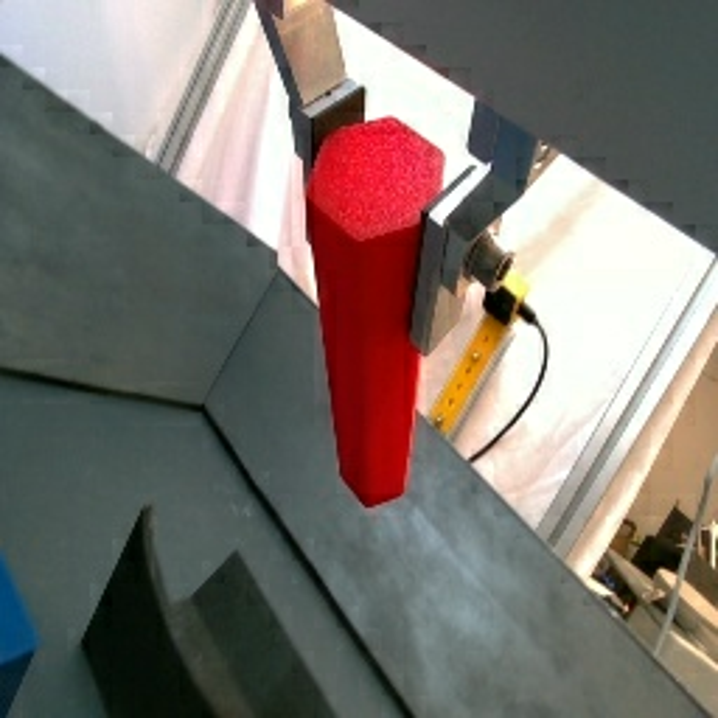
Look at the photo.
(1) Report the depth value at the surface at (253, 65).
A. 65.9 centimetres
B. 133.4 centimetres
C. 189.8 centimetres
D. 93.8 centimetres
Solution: D.
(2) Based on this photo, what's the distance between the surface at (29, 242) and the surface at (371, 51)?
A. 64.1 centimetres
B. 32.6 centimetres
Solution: A.
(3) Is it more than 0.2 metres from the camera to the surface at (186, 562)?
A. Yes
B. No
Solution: A.
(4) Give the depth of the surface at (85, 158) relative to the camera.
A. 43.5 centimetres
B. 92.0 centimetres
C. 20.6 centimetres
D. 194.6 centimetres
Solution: A.
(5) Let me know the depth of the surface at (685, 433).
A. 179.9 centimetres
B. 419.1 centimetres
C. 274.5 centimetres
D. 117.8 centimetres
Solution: B.
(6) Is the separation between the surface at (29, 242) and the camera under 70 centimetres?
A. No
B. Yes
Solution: B.
